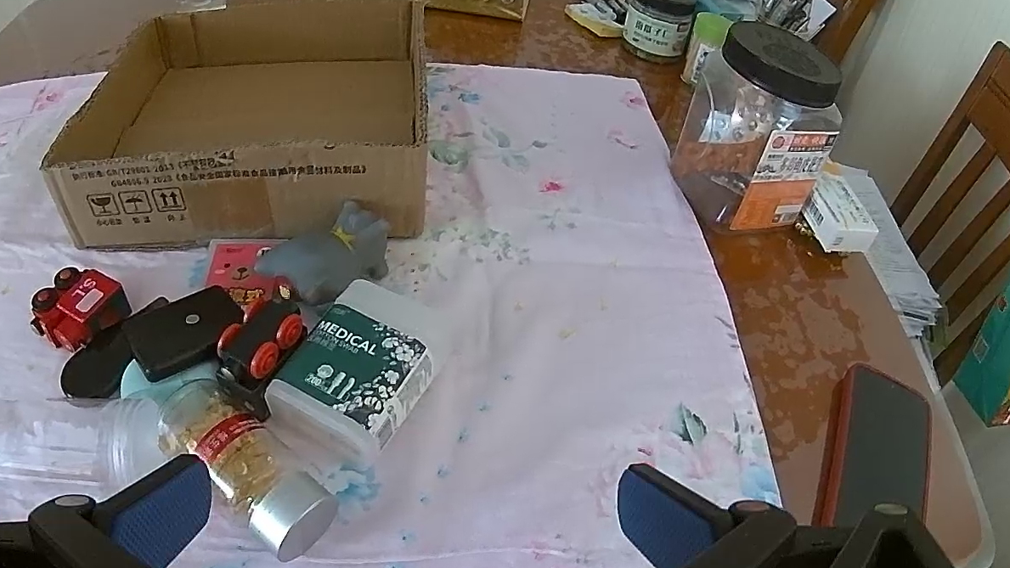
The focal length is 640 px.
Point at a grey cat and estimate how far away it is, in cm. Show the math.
Location: (321, 262)
Edge pixels: (292, 284), (388, 224)
Apparent span = sqrt((388 - 292)^2 + (284 - 224)^2) = 113 px
Actual span: about 6.8 cm
Depth = focal length * actual span / apparent span = 640 * 6.8 / 113 = 38.5 cm
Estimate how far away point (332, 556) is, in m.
0.28
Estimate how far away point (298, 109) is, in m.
0.50
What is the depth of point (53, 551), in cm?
7.1
